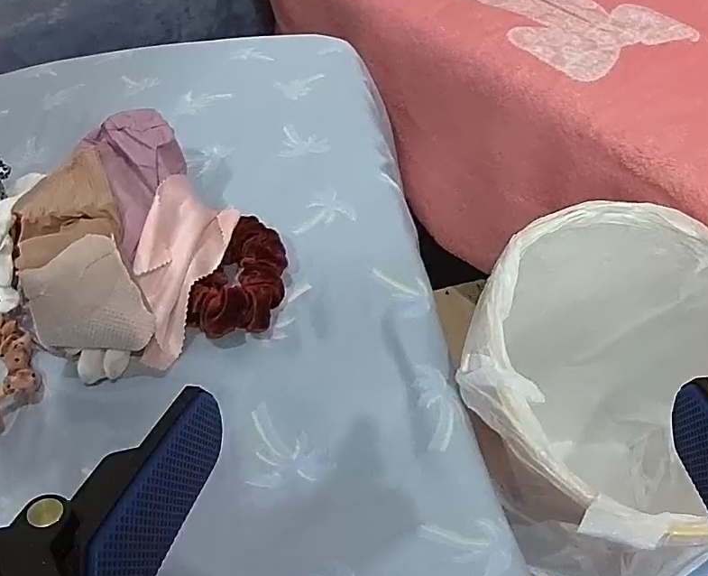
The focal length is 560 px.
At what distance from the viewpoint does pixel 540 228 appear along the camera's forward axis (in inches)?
13.95

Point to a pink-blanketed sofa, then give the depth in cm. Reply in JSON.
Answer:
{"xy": [627, 102], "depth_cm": 42.3}

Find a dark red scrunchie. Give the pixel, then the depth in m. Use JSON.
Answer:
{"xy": [238, 277], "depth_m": 0.330}

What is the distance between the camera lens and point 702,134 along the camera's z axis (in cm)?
40.0

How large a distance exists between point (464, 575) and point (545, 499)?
57mm

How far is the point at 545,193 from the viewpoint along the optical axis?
473mm

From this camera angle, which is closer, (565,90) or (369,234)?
(369,234)

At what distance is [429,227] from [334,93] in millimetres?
200

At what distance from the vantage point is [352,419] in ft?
0.943

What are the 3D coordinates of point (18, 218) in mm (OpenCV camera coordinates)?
(-209, -37, 298)

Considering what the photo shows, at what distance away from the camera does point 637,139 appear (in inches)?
15.42

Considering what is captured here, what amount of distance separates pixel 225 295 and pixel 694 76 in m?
0.493

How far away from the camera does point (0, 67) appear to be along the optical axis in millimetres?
616

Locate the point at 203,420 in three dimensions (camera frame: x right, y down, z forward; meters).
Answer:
(-0.031, 0.027, 0.109)

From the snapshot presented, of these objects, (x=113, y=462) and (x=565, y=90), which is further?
(x=565, y=90)

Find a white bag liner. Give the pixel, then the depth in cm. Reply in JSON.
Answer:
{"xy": [636, 353], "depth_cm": 44.4}

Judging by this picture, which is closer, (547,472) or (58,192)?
(547,472)

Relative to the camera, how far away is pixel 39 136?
1.482 feet

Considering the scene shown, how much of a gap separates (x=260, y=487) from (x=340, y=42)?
0.473m

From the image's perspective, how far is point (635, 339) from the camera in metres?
0.438
